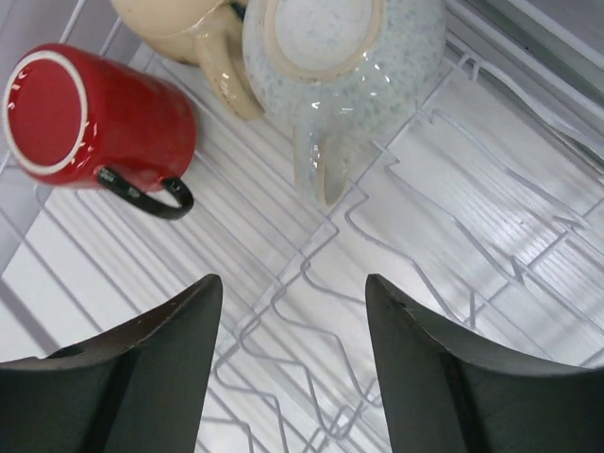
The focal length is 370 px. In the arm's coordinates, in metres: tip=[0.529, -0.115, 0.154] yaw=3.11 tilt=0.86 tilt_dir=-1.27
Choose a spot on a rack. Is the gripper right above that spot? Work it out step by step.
Rack: pixel (502, 257)
Spot straight below the gripper: (358, 244)
Gap right in the image ≈ 0.095 m
Gap up in the image ≈ -0.004 m
Image right, in the arm's axes = (cos(yaw), sin(yaw)) = (cos(3.11), sin(3.11)) = (-1.000, 0.032)
Image up, in the arm's axes = (-sin(yaw), cos(yaw)) = (-0.032, -1.000)
Move = gap right × image right + gap up × image up = 0.095 × (-1.000, 0.032) + (-0.004) × (-0.032, -1.000) = (-0.095, 0.007) m
Goal = tip + move = (0.529, -0.115) + (-0.095, 0.007) = (0.434, -0.108) m
Distance to move = √((-0.095)² + 0.007²) = 0.095 m
Lined up (within 0.02 m)? 0.095 ≥ 0.02, so no
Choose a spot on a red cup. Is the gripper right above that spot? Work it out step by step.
Red cup: pixel (91, 123)
Spot straight below the gripper: (358, 244)
Gap right in the image ≈ -0.127 m
Gap up in the image ≈ 0.074 m
Image right, in the arm's axes = (cos(yaw), sin(yaw)) = (cos(3.11), sin(3.11)) = (-1.000, 0.032)
Image up, in the arm's axes = (-sin(yaw), cos(yaw)) = (-0.032, -1.000)
Move = gap right × image right + gap up × image up = -0.127 × (-1.000, 0.032) + 0.074 × (-0.032, -1.000) = (0.125, -0.078) m
Goal = tip + move = (0.529, -0.115) + (0.125, -0.078) = (0.654, -0.193) m
Distance to move = √(0.125² + (-0.078)²) = 0.147 m
Lined up (within 0.02 m)? 0.147 ≥ 0.02, so no
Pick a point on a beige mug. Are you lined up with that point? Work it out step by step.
Beige mug: pixel (192, 32)
Spot straight below the gripper: (358, 244)
Gap right in the image ≈ -0.070 m
Gap up in the image ≈ 0.119 m
Image right, in the arm's axes = (cos(yaw), sin(yaw)) = (cos(3.11), sin(3.11)) = (-1.000, 0.032)
Image up, in the arm's axes = (-sin(yaw), cos(yaw)) = (-0.032, -1.000)
Move = gap right × image right + gap up × image up = -0.070 × (-1.000, 0.032) + 0.119 × (-0.032, -1.000) = (0.066, -0.121) m
Goal = tip + move = (0.529, -0.115) + (0.066, -0.121) = (0.595, -0.236) m
Distance to move = √(0.066² + (-0.121)²) = 0.138 m
Lined up (within 0.02 m)? 0.138 ≥ 0.02, so no
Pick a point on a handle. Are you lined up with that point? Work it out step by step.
Handle: pixel (108, 176)
Spot straight below the gripper: (358, 244)
Gap right in the image ≈ -0.129 m
Gap up in the image ≈ 0.045 m
Image right, in the arm's axes = (cos(yaw), sin(yaw)) = (cos(3.11), sin(3.11)) = (-1.000, 0.032)
Image up, in the arm's axes = (-sin(yaw), cos(yaw)) = (-0.032, -1.000)
Move = gap right × image right + gap up × image up = -0.129 × (-1.000, 0.032) + 0.045 × (-0.032, -1.000) = (0.128, -0.049) m
Goal = tip + move = (0.529, -0.115) + (0.128, -0.049) = (0.657, -0.164) m
Distance to move = √(0.128² + (-0.049)²) = 0.137 m
Lined up (within 0.02 m)? 0.137 ≥ 0.02, so no
